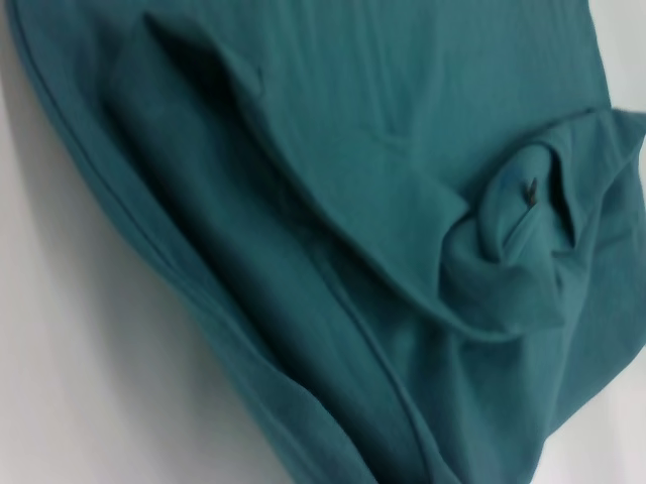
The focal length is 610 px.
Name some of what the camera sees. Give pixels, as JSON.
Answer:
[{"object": "label", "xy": [529, 191]}]

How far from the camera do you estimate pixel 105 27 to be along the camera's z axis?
20.8cm

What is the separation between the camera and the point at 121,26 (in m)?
0.212
